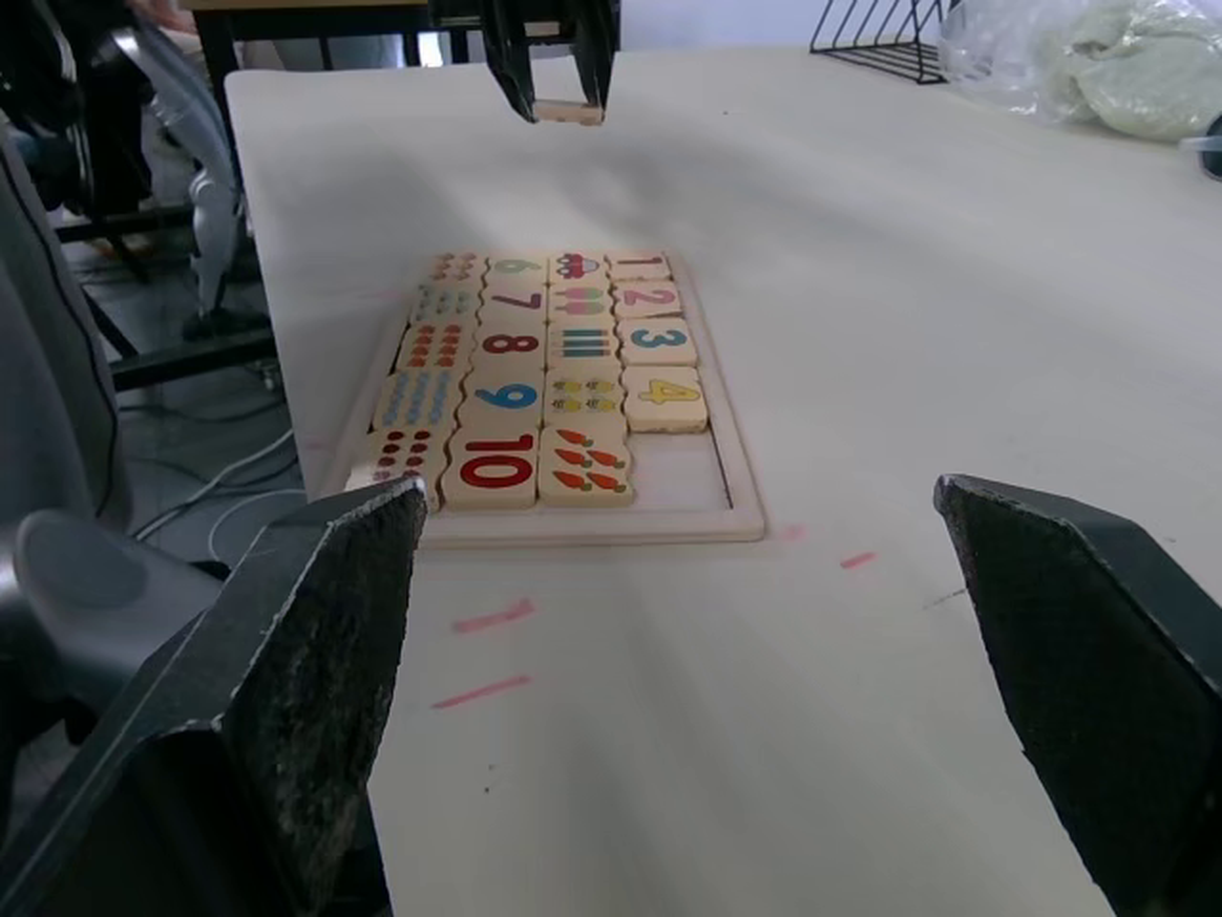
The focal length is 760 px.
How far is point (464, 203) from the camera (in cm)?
43.9
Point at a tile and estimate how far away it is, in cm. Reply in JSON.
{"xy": [663, 402], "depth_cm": 26.8}
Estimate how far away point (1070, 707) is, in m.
0.074
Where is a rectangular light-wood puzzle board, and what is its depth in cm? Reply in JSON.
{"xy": [545, 386], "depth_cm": 27.7}
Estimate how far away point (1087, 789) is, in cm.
7.2
